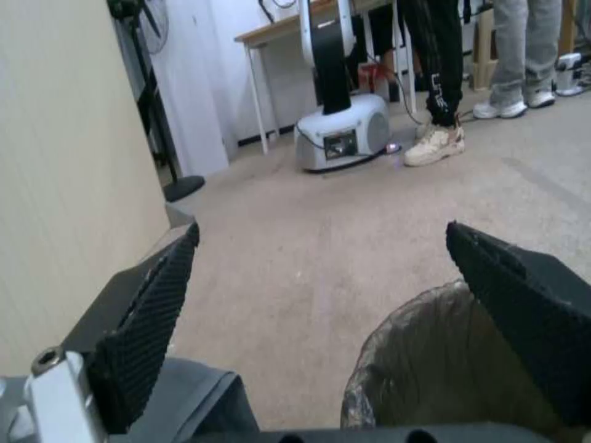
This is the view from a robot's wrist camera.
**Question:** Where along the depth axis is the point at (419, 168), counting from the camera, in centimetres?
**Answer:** approx. 140.6 cm

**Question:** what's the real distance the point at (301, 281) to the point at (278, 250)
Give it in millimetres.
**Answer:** approx. 220 mm

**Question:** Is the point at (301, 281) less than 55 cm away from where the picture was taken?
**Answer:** no

